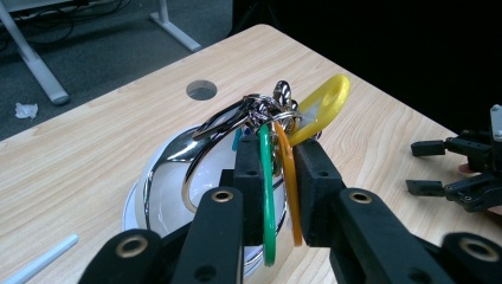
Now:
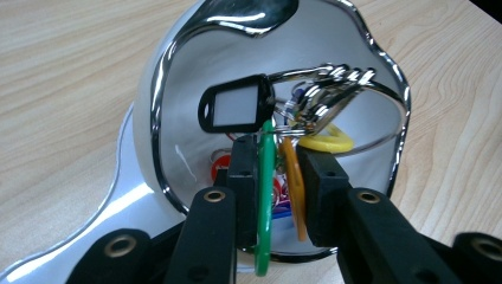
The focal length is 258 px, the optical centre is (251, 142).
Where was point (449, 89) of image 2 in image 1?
[348, 145]
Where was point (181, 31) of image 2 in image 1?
[156, 165]
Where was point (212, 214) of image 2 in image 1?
on the gripper
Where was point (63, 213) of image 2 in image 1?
hidden
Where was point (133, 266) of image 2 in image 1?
on the gripper
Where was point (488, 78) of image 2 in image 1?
[376, 133]
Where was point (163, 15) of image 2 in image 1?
[146, 126]
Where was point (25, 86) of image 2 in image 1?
[57, 190]
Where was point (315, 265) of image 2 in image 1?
[260, 282]
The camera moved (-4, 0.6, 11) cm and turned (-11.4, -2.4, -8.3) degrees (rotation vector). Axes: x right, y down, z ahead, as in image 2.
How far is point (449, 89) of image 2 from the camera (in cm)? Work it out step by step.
Match in image 1: (348, 145)
Lens distortion: small
Corrected for the turn = (348, 145) rotated by (11.4, 2.4, 8.3) degrees = (364, 108)
Disparity in x = 364 - 449 = -85 px
Pixels from centre = 364 - 251 = 113 px
Depth = (focal length * move right - pixels from centre * move ahead) / disparity = (258 * (-4) - 113 * 11) / (-85) = (-1032 - 1243) / (-85) = -2275 / (-85) = 26.8 cm
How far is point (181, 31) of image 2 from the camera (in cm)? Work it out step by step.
Match in image 1: (156, 165)
Lens distortion: small
Corrected for the turn = (156, 165) rotated by (11.4, 2.4, 8.3) degrees = (169, 101)
Disparity in y = 101 - 31 = 70 px
Pixels from centre = 101 - 142 = -41 px
Depth = (focal length * move down - pixels from centre * move ahead) / disparity = (258 * 0.6 - (-41) * 11) / 70 = (154.8 - (-451)) / 70 = 605.8 / 70 = 8.7 cm
